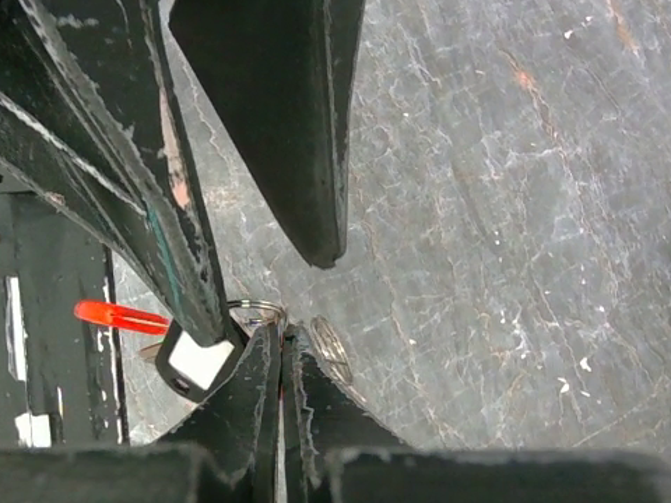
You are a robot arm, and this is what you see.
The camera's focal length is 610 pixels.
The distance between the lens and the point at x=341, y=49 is 0.125 m.
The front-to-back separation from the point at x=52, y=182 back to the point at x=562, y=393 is 0.347 m.
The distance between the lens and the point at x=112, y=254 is 0.418 m.
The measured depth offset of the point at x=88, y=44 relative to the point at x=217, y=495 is 0.042 m.
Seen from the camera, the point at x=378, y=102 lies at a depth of 0.471 m.
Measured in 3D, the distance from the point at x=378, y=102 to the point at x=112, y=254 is 0.229 m.
